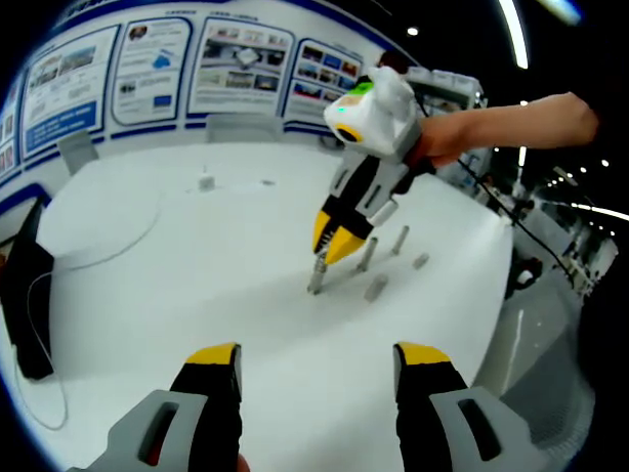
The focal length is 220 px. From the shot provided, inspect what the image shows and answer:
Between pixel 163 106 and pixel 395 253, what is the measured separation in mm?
2127

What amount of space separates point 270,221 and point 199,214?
138mm

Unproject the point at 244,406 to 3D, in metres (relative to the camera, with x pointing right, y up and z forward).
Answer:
(-0.060, -0.144, 0.135)

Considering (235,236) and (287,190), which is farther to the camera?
(287,190)

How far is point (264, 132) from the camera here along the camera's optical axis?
3.443 feet

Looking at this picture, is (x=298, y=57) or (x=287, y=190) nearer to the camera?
(x=287, y=190)

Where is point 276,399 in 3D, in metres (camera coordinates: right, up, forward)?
(-0.033, -0.142, 0.148)

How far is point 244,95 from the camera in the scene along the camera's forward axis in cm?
173.0

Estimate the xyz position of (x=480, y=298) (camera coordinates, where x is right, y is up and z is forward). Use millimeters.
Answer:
(332, -121, 327)

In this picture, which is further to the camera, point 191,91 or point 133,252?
point 191,91

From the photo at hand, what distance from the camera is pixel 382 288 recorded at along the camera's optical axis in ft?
0.955

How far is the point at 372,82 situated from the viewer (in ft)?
0.479

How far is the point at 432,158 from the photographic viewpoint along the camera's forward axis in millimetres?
207

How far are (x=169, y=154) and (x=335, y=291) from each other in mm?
817

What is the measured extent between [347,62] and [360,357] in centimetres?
295.2

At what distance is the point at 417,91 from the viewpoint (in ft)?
7.596

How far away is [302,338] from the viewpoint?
0.211 m

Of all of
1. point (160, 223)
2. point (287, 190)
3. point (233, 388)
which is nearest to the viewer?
point (233, 388)

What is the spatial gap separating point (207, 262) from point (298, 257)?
13.4 centimetres

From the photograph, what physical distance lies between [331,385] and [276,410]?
5.8cm

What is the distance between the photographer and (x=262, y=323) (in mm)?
216

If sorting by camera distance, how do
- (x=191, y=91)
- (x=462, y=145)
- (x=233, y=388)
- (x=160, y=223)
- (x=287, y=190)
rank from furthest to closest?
(x=191, y=91)
(x=287, y=190)
(x=160, y=223)
(x=462, y=145)
(x=233, y=388)

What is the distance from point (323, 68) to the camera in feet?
6.400
